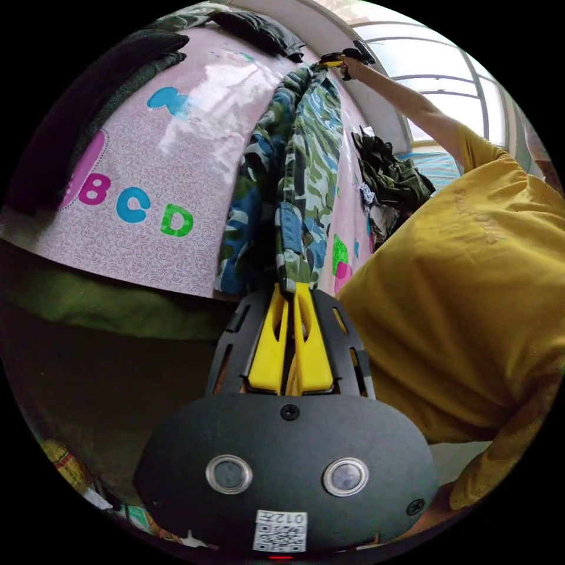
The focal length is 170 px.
what is distance of the spot at pixel (384, 206) to the camera
Tell me briefly.
About 0.786 m from the camera.
Judging by depth only, is the spot at pixel (266, 190) nearer to the viewer than the spot at pixel (202, 255)? Return a boolean.
false
Find the distance between the spot at pixel (320, 364) and the camera. Tell me briefly.
Somewhere near 0.068 m.
Any idea how far the spot at pixel (312, 380) is from the spot at pixel (266, 190)? Tell me briefly.
Around 0.265 m.
Is the spot at pixel (244, 268) more in the foreground than the spot at pixel (179, 232)? Return a boolean.
false
Kindly provide the distance between the spot at pixel (244, 268) and the spot at pixel (202, 255). Tell me briefly.
Just about 0.059 m.
please estimate depth for the spot at pixel (312, 380)
Tell me briefly.
Around 0.062 m.
how far away is the spot at pixel (320, 364) from the spot at pixel (384, 206)
Tell me briefly.
Somewhere around 1.036 m.
